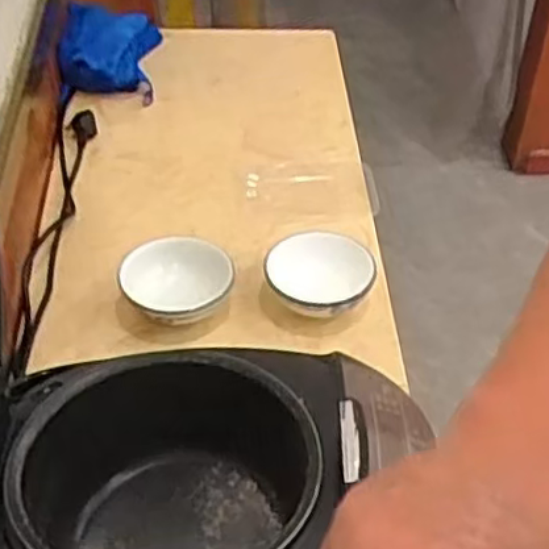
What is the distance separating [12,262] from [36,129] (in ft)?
0.887

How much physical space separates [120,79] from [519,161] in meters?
1.722

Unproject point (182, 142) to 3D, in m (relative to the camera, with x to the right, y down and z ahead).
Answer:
(-0.119, -0.171, 1.159)

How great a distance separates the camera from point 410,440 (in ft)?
1.874

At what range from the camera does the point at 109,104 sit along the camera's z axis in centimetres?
121.5

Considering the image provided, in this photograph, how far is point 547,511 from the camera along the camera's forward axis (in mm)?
255

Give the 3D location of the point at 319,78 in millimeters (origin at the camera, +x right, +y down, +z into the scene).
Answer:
(71, -289, 1291)

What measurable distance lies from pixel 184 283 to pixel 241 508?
317 millimetres

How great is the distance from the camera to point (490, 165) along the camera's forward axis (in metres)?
2.807

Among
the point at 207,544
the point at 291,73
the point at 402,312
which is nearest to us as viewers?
the point at 207,544

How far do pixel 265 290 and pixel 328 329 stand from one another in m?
0.088

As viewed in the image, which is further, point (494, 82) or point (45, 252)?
point (494, 82)

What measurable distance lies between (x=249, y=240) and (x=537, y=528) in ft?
2.580

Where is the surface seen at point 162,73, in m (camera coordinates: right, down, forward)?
(-0.159, -0.290, 1.294)

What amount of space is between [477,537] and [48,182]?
2.989 ft

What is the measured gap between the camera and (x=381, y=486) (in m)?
0.271

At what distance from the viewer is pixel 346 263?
3.076ft

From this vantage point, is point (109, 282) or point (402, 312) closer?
point (109, 282)

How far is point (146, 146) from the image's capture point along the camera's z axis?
3.758 feet

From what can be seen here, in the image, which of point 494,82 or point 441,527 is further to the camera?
point 494,82

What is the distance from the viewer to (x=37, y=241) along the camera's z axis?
0.954 meters

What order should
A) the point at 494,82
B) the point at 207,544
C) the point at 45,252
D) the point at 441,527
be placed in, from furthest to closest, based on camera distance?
the point at 494,82 > the point at 45,252 > the point at 207,544 > the point at 441,527

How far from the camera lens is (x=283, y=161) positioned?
1.144 m
